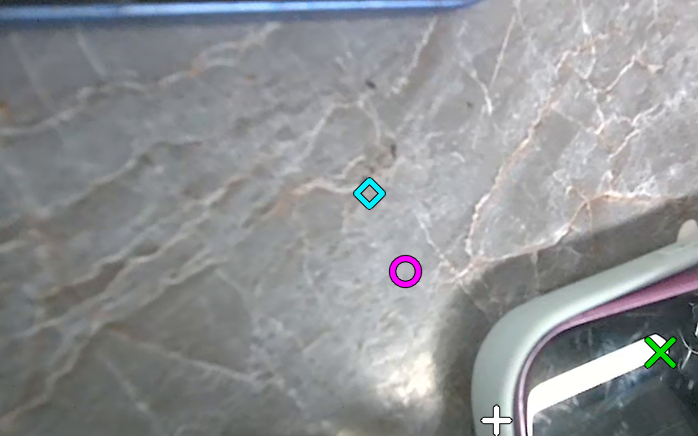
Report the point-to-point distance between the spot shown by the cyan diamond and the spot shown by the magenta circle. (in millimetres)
14mm
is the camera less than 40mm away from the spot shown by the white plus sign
Nope
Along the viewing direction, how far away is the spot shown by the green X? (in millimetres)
89mm
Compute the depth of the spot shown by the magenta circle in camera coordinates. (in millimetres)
91mm
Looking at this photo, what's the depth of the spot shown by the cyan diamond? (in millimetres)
88mm
